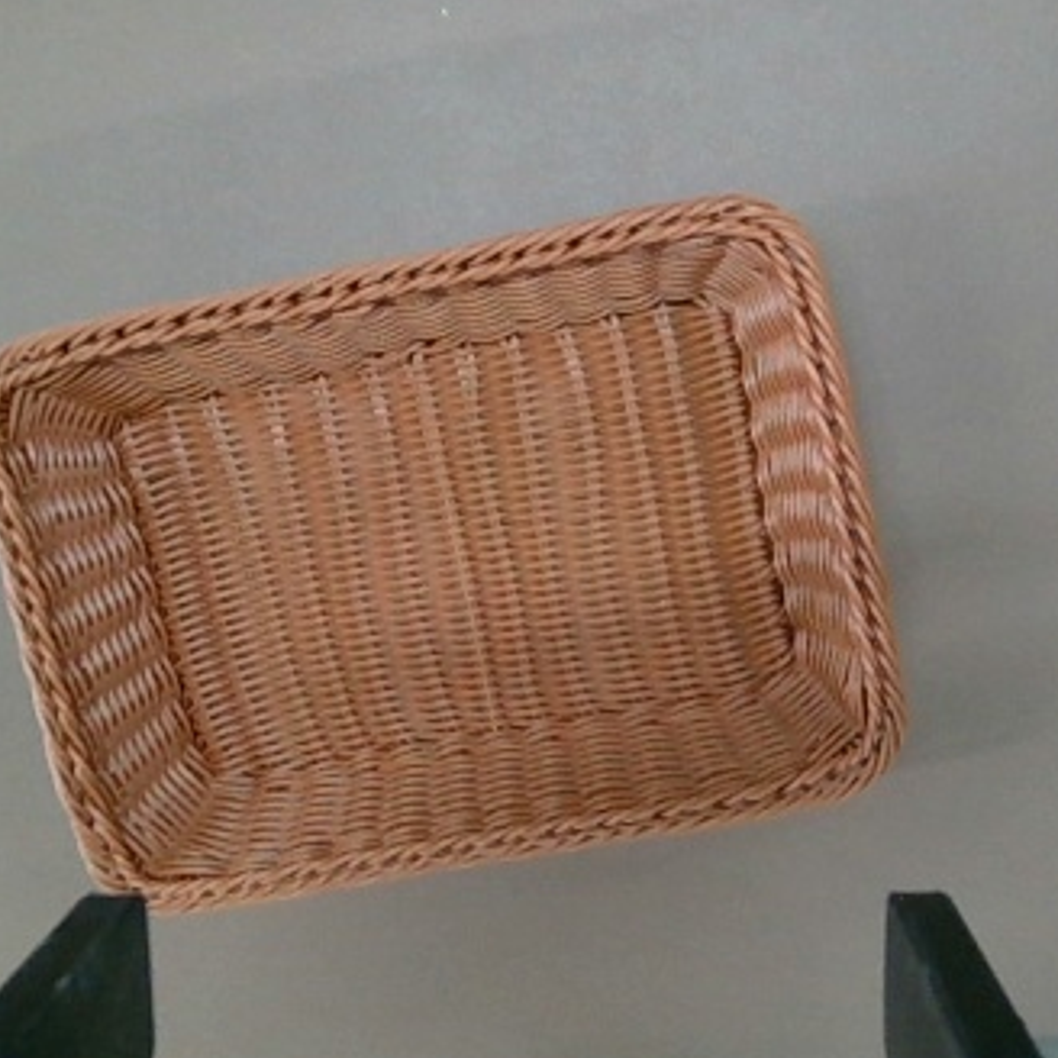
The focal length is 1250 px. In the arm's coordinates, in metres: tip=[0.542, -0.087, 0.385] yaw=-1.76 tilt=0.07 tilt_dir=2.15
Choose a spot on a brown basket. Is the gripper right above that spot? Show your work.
Brown basket: pixel (466, 556)
Spot straight below the gripper: (620, 474)
Offset right in the picture ≈ -0.068 m
Offset up in the picture ≈ -0.035 m
Picture right, in the arm's axes = (cos(yaw), sin(yaw)) = (cos(-1.76), sin(-1.76)) = (-0.188, -0.982)
Picture up, in the arm's axes = (-sin(yaw), cos(yaw)) = (0.982, -0.188)
Move = offset right × picture right + offset up × picture up = -0.068 × (-0.188, -0.982) + (-0.035) × (0.982, -0.188) = (-0.022, 0.073) m
New position = tip + move = (0.542, -0.087) + (-0.022, 0.073) = (0.520, -0.014) m
Length of the move = √((-0.022)² + 0.073²) = 0.076 m
Lined up (within 0.02 m)? 0.076 ≥ 0.02, so no
